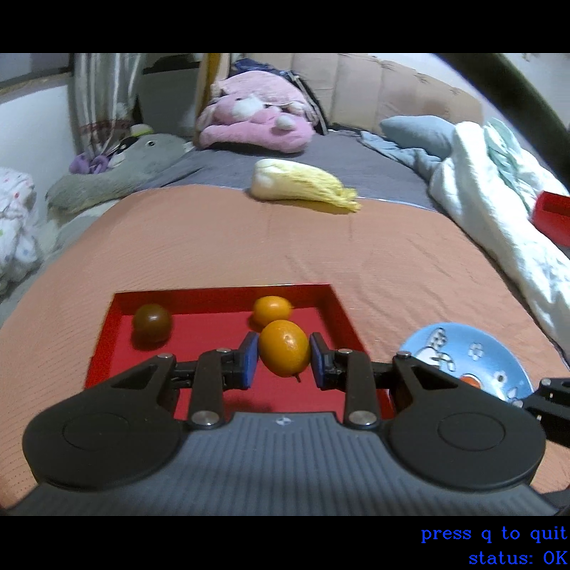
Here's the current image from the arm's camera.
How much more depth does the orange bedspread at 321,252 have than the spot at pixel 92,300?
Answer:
0.127 m, approximately.
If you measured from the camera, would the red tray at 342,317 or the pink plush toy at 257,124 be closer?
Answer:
The red tray is closest.
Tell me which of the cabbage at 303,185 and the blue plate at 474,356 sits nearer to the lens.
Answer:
The nearer one is the blue plate.
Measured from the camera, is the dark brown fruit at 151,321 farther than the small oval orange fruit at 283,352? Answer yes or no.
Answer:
yes
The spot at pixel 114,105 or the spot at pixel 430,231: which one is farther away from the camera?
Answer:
The spot at pixel 114,105, I'd say.
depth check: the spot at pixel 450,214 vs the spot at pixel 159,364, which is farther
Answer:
The farther one is the spot at pixel 450,214.
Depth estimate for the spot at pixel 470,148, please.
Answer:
Maybe 0.547 m.
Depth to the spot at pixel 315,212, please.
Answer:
Looks like 0.479 m.
